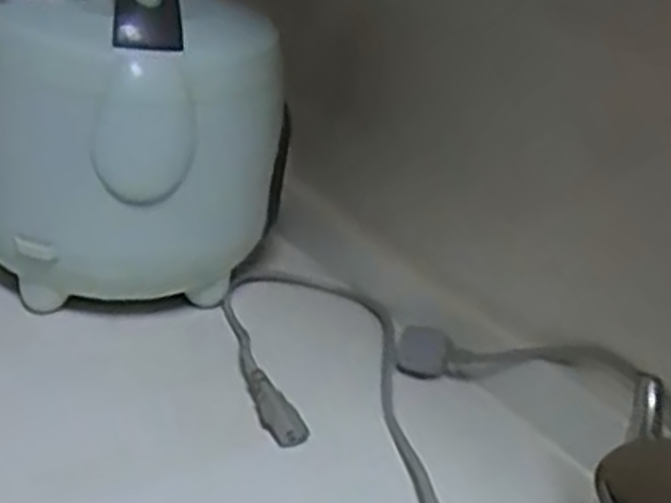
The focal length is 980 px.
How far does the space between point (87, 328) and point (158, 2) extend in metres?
0.244

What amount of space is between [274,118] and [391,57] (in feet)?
0.984

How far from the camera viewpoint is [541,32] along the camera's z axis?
3.549ft

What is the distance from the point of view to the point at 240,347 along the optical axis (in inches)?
29.21

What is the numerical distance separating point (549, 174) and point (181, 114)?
0.598m

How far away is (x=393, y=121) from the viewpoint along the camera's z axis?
1.048m

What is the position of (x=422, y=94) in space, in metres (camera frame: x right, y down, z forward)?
(0.087, -0.163, 1.043)

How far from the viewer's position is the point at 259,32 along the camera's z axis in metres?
0.730

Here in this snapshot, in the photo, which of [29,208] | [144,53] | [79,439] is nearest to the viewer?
[79,439]

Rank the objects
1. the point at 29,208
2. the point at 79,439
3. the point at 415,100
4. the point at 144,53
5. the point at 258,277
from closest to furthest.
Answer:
the point at 79,439 < the point at 144,53 < the point at 29,208 < the point at 258,277 < the point at 415,100

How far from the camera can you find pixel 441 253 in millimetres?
1145

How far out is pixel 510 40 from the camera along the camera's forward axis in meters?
1.070

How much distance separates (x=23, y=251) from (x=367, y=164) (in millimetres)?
459

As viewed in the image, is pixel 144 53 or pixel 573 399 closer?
pixel 144 53

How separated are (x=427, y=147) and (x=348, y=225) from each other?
12.0 centimetres

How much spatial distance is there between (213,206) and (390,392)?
185mm

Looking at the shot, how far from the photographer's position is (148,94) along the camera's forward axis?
2.127 feet

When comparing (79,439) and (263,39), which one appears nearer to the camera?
(79,439)

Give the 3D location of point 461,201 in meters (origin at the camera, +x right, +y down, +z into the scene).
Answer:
(0.136, -0.056, 1.130)

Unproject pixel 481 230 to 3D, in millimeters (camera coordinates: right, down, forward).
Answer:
(162, -24, 1151)

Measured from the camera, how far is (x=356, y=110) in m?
1.023

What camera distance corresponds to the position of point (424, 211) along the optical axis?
3.677 feet

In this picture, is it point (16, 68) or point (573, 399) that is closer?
point (16, 68)
